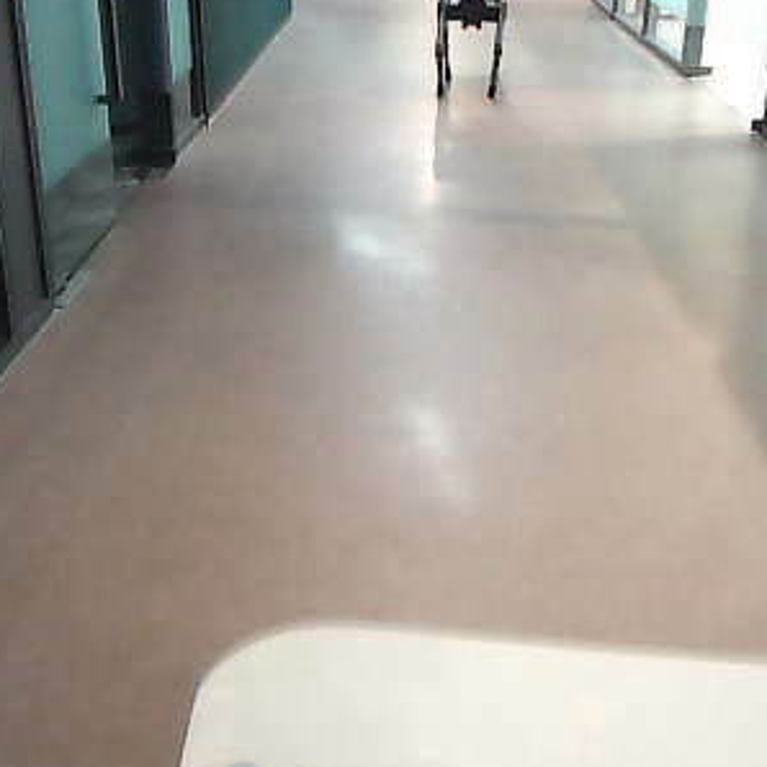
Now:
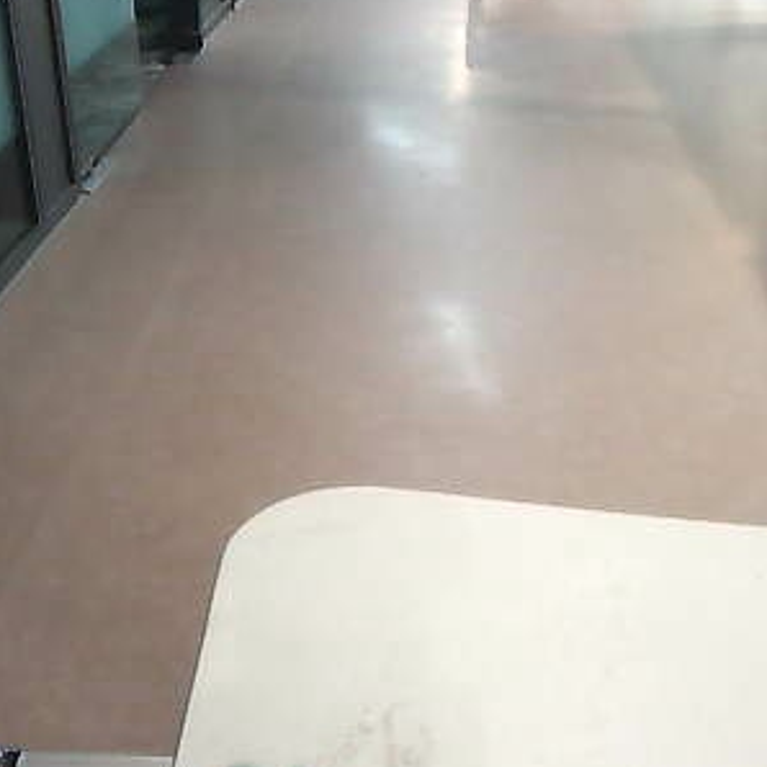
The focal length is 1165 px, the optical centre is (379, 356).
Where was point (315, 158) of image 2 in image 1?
[287, 268]
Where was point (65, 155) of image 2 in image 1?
[39, 270]
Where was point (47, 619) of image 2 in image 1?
[16, 744]
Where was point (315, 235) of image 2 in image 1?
[287, 345]
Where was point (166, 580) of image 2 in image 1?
[138, 701]
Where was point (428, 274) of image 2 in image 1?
[400, 382]
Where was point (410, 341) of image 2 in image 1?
[383, 450]
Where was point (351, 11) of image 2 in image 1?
[321, 125]
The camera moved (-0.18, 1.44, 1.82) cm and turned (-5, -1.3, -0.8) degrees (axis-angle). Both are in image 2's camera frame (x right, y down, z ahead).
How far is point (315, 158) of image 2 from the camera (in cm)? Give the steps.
Match in image 1: (287, 268)
Lens distortion: small
Without the rotation = (287, 268) rotated by (5, 1.3, 0.8) degrees = (315, 164)
Shift in y = 164 − 158 = 6 px, too small to triangulate
Depth by eye ≈ 302.5 cm
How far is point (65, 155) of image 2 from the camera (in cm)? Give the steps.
Match in image 1: (39, 270)
Lens distortion: small
Without the rotation = (39, 270) rotated by (5, 1.3, 0.8) degrees = (66, 163)
Shift in y = 163 − 155 = 8 px, too small to triangulate
Depth by eye ≈ 262.1 cm
